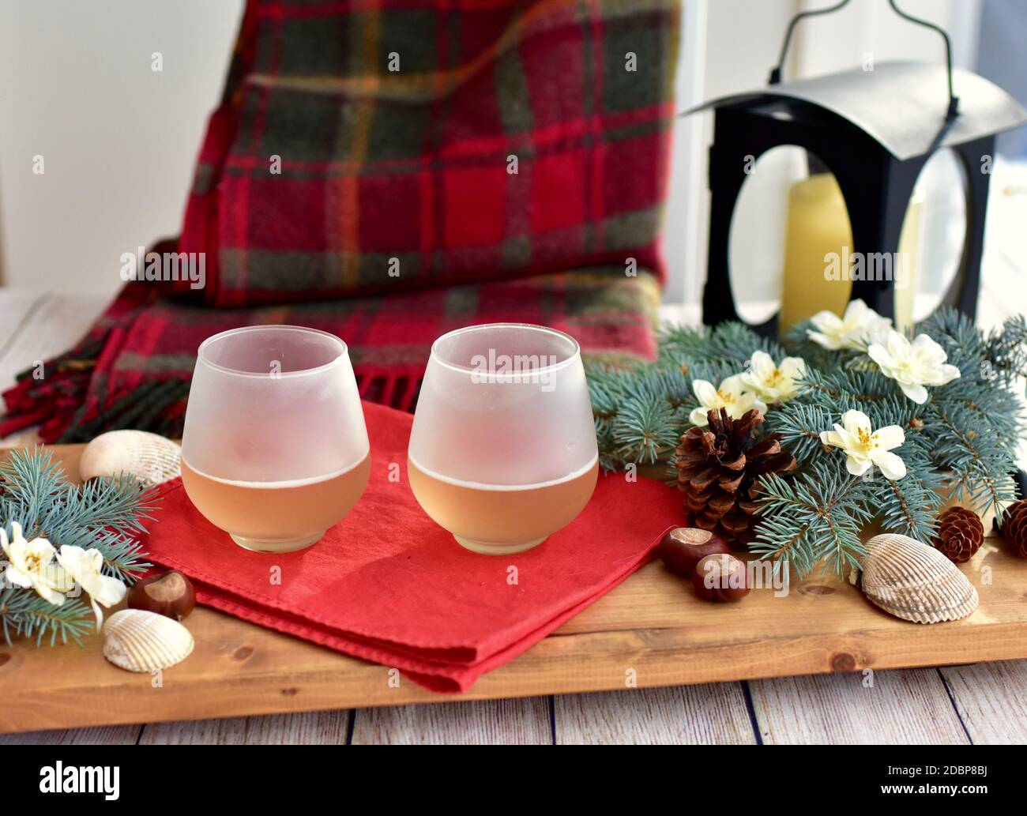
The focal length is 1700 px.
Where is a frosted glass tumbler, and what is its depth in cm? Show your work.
Location: (502, 436)
Endpoints: (496, 554), (510, 323)
Size in pixels = sqrt((510 - 496)^2 + (554 - 323)^2) = 231 px
Physical size: about 10.1 cm
Depth = focal length * physical size / size in pixels = 1700 * 10.1 / 231 = 74.3 cm
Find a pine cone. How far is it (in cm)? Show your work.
Location: (727, 472)
Endpoints: (716, 534), (745, 414)
Size in pixels = sqrt((745 - 716)^2 + (534 - 414)^2) = 123 px
Physical size: about 5.8 cm
Depth = focal length * physical size / size in pixels = 1700 * 5.8 / 123 = 80.2 cm
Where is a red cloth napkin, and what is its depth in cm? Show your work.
Location: (415, 571)
Endpoints: (156, 562), (649, 554)
Size in pixels = sqrt((649 - 156)^2 + (562 - 554)^2) = 493 px
Physical size: about 22.1 cm
Depth = focal length * physical size / size in pixels = 1700 * 22.1 / 493 = 76.2 cm
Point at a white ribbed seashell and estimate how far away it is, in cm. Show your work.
Location: (915, 581)
Endpoints: (863, 556), (975, 609)
Size in pixels = sqrt((975 - 863)^2 + (609 - 556)^2) = 124 px
Physical size: about 5.3 cm
Depth = focal length * physical size / size in pixels = 1700 * 5.3 / 124 = 72.7 cm
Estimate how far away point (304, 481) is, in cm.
75.1
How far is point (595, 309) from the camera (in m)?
1.15
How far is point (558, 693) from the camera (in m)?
0.73
